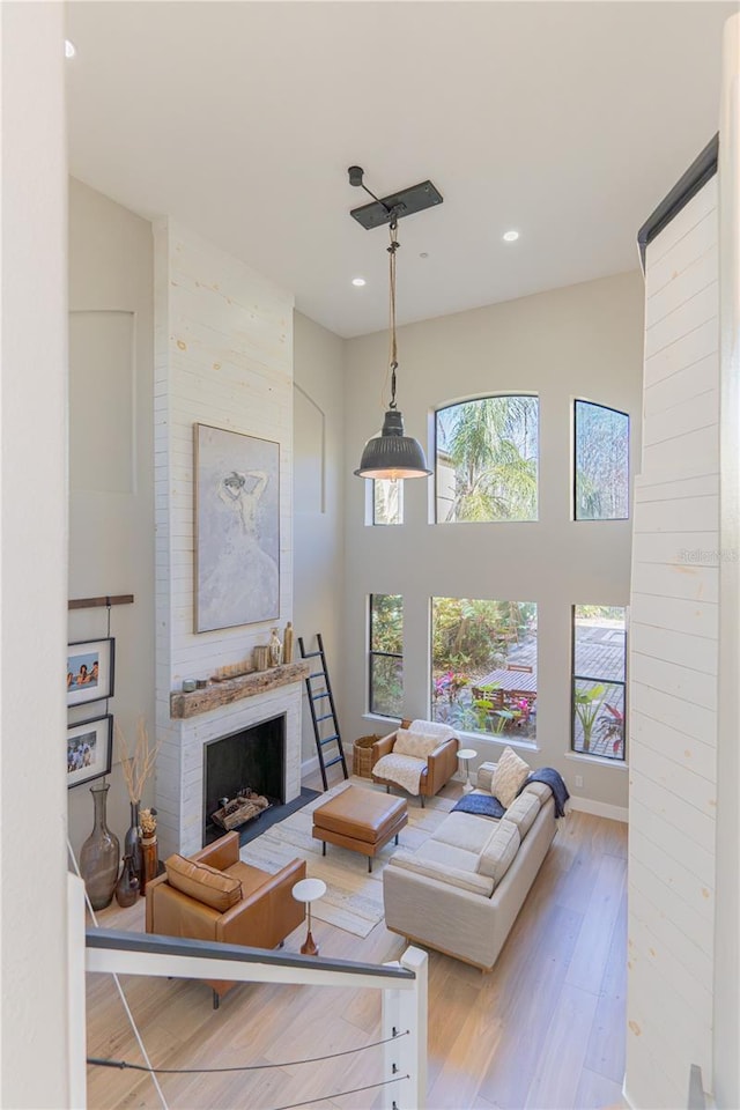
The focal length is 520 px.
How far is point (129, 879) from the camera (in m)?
3.949
